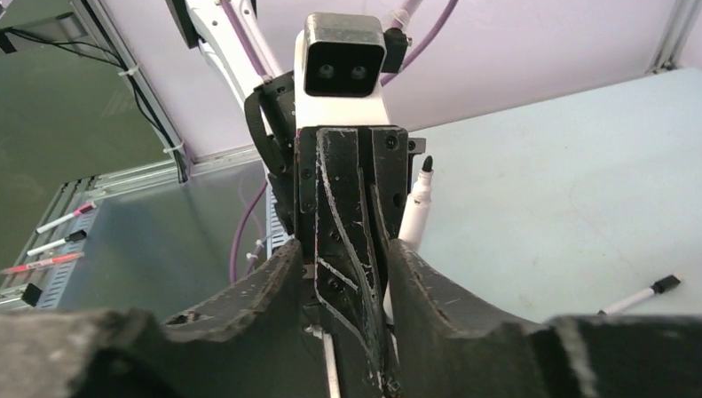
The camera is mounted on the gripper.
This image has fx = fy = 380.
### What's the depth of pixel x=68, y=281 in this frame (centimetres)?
approximately 60.7 cm

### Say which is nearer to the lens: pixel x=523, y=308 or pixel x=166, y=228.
pixel x=523, y=308

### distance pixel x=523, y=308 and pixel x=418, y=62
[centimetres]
approximately 48.9 cm

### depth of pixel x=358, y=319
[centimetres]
approximately 19.7 cm

